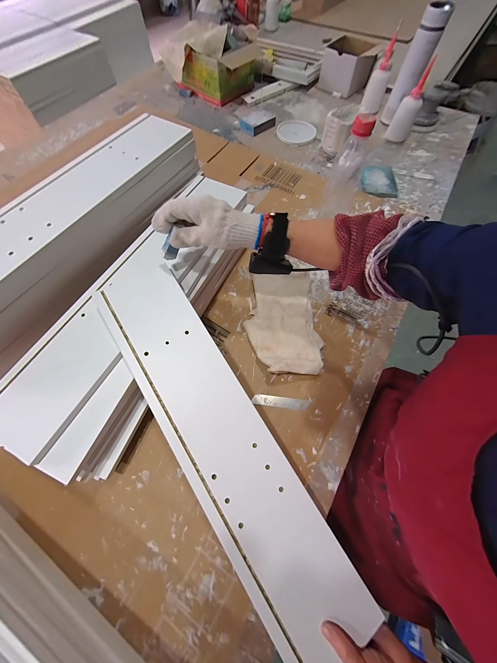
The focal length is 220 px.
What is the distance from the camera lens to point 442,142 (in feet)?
2.334

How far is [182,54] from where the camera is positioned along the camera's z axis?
708 mm

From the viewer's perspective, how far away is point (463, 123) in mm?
751

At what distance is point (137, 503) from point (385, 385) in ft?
1.507

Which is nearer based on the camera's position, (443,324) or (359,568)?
(443,324)

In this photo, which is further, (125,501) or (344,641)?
(125,501)

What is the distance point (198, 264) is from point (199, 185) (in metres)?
0.220

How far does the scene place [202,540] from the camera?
1.041ft

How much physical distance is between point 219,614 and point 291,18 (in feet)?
6.832

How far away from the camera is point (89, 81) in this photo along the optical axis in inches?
47.79

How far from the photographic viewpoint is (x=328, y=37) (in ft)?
3.428

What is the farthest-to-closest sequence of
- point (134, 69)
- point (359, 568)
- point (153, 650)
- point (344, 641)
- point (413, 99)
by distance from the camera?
point (134, 69)
point (413, 99)
point (359, 568)
point (153, 650)
point (344, 641)

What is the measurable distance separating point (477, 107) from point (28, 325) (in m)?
3.034

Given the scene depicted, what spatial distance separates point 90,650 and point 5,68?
2.177m

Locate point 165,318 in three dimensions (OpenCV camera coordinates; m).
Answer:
(-0.127, -0.020, 0.340)

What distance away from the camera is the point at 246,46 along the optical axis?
742 mm

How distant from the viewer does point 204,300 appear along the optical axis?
0.439m

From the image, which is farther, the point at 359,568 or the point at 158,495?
the point at 359,568

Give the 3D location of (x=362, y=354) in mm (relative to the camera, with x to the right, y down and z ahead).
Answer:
(217, 45, 425)

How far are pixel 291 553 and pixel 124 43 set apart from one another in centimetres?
225.3

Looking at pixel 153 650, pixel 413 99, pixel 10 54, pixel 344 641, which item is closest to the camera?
pixel 344 641

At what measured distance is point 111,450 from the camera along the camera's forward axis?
1.096 ft

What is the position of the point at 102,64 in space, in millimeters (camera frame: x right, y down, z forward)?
(-793, -1445, 1211)
